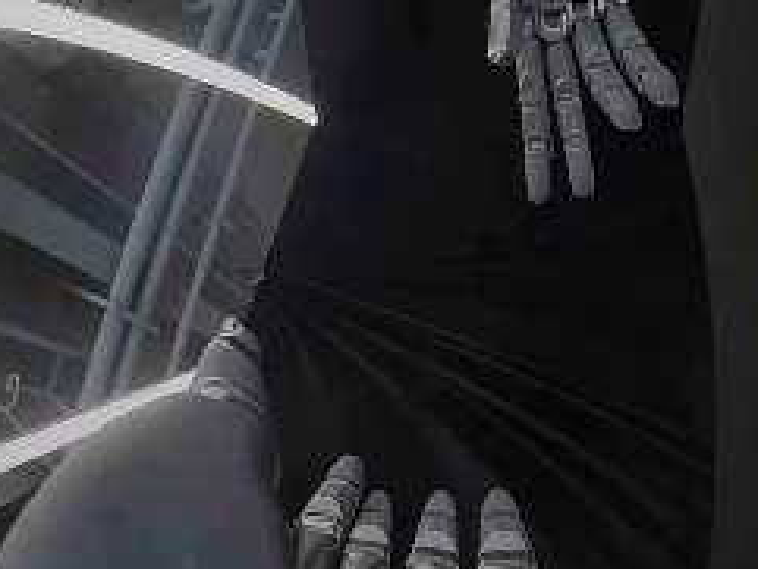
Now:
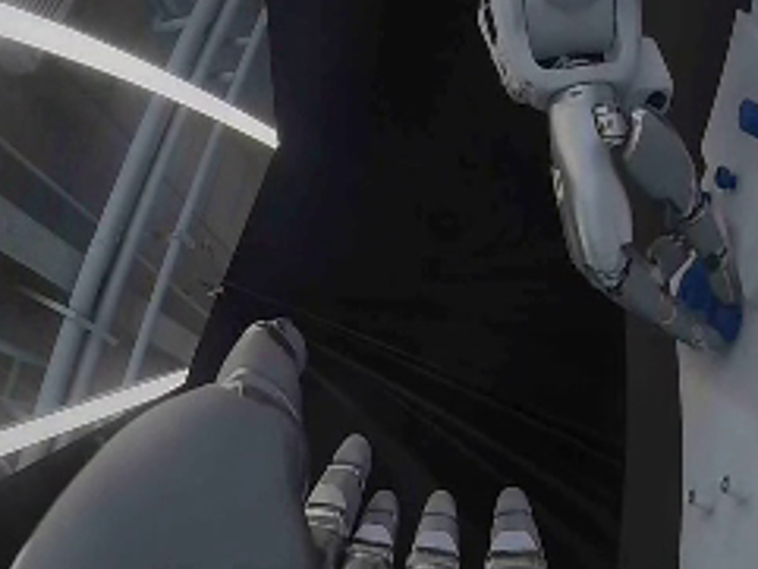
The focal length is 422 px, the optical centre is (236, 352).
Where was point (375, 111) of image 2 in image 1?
[419, 80]
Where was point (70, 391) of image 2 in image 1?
[113, 383]
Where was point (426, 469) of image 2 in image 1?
[483, 467]
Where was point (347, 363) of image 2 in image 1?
[398, 350]
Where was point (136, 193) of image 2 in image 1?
[174, 180]
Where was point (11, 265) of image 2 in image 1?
[50, 261]
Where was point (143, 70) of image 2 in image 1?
[174, 55]
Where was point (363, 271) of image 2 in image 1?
[412, 252]
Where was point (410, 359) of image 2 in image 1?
[464, 345]
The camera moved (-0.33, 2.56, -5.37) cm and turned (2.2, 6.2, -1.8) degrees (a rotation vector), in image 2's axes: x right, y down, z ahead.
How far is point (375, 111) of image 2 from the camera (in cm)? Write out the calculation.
Same point in image 1: (419, 80)
Lens distortion: too large to triangulate
Depth: about 127.5 cm
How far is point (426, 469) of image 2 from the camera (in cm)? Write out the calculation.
Same point in image 1: (483, 467)
Lens distortion: too large to triangulate
Depth: about 90.9 cm
